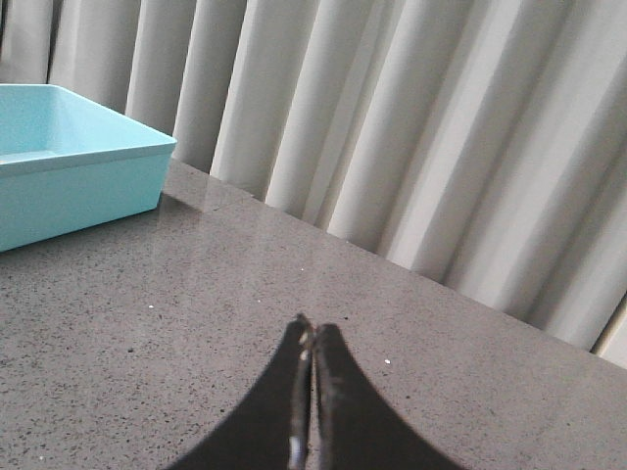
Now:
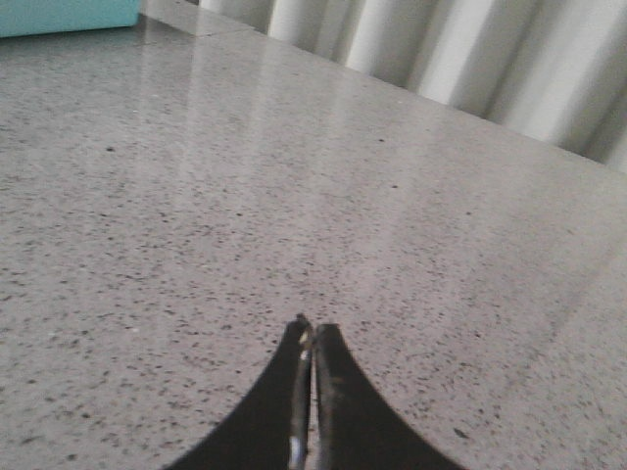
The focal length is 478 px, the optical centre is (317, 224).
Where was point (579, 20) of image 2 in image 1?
[511, 215]
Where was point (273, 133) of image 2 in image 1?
[258, 319]
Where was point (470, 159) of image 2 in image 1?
[420, 334]
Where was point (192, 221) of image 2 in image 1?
[187, 421]
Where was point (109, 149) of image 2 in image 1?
[130, 350]
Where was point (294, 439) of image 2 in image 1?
on the gripper
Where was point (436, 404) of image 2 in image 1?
out of view
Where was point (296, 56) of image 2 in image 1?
[285, 226]
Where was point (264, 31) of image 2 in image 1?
[260, 198]
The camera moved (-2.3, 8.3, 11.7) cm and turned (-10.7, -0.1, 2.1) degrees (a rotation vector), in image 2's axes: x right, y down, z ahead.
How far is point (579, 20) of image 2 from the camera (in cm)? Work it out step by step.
In image 1: (511, 215)
Lens distortion: small
Corrected for the turn = (511, 215) rotated by (10.7, 0.1, -2.1) degrees = (514, 117)
Parallax in y = 117 - 20 = 97 px
Pixels from centre = 117 - 224 = -107 px
Depth = (focal length * move down - pixels from centre * move ahead) / parallax = (478 * 8.3 - (-107) * 11.7) / 97 = (3967.4 - (-1251.9)) / 97 = 5219.3 / 97 = 53.8 cm
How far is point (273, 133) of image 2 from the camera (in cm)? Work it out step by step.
In image 1: (258, 319)
Lens distortion: small
Corrected for the turn = (258, 319) rotated by (10.7, 0.1, -2.1) degrees = (262, 231)
Parallax in y = 231 - 133 = 98 px
Pixels from centre = 231 - 224 = 7 px
Depth = (focal length * move down - pixels from centre * move ahead) / parallax = (478 * 8.3 - 7 * 11.7) / 98 = (3967.4 - 81.9) / 98 = 3885.5 / 98 = 39.6 cm
